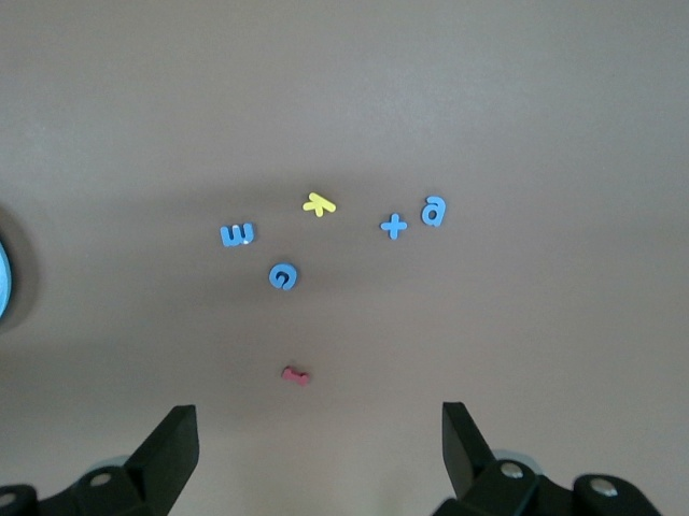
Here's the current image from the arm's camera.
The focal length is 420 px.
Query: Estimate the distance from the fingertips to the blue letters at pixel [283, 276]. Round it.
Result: Right now, the blue letters at pixel [283, 276] are 35 cm from the gripper tips.
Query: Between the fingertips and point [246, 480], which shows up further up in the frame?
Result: The fingertips are further up in the frame.
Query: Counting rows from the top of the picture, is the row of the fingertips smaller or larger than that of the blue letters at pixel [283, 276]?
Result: The row number is larger for the fingertips.
